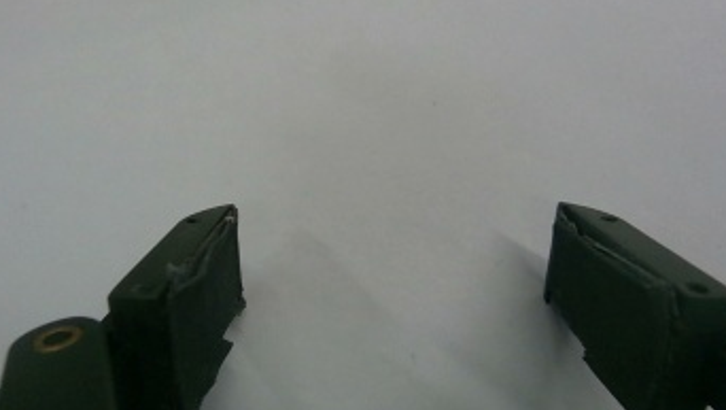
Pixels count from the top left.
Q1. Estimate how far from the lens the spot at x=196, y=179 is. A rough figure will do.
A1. ~0.13 meters

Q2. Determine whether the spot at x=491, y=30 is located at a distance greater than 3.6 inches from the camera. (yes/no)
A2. Yes

